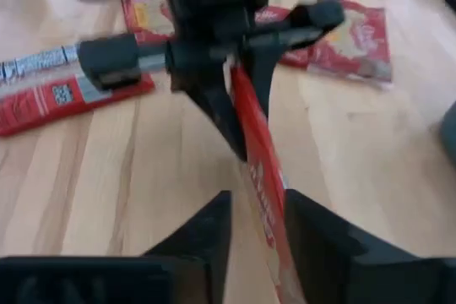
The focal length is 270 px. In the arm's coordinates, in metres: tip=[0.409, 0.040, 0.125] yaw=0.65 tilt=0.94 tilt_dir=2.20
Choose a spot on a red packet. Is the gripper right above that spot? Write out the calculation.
Red packet: pixel (36, 89)
Where the gripper would land: (239, 265)
Error right in the image ≈ -0.203 m
Error up in the image ≈ 0.157 m
Image right, in the arm's axes = (cos(yaw), sin(yaw)) = (cos(0.65), sin(0.65)) = (0.796, 0.605)
Image up, in the arm's axes = (-sin(yaw), cos(yaw)) = (-0.605, 0.796)
Move = error right × image right + error up × image up = -0.203 × (0.796, 0.605) + 0.157 × (-0.605, 0.796) = (-0.257, 0.002) m
Target = tip + move = (0.409, 0.040) + (-0.257, 0.002) = (0.152, 0.042) m
Length of the move = √((-0.257)² + 0.002²) = 0.257 m
Lined up (within 0.02 m)? 0.257 ≥ 0.02, so no
